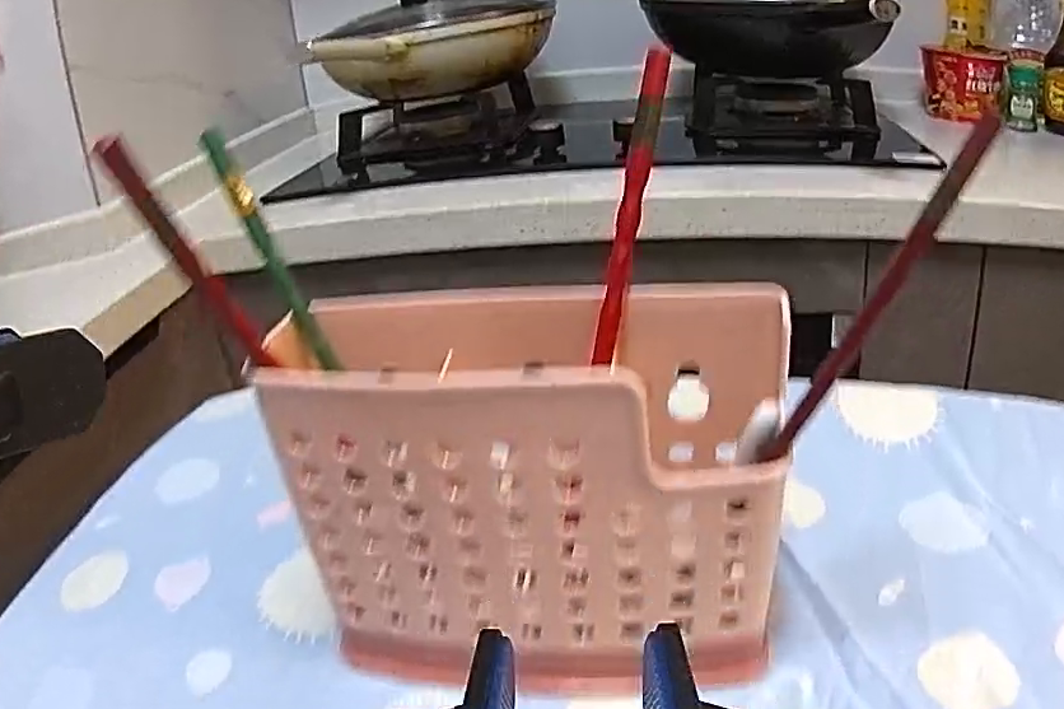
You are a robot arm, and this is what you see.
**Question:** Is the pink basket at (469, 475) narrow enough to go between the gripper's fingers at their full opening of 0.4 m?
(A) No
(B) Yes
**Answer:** B

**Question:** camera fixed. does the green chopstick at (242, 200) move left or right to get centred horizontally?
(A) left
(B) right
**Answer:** B

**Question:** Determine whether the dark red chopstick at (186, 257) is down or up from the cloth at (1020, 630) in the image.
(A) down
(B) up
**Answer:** B

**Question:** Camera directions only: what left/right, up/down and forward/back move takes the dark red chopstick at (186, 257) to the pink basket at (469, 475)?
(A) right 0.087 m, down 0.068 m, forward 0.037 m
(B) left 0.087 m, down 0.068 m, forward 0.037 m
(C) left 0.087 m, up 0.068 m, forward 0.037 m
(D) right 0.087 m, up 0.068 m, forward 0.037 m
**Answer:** A

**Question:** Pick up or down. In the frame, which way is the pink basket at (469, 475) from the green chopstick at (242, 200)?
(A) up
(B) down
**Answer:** B

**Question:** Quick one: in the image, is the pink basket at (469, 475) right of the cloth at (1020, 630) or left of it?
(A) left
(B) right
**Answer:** A

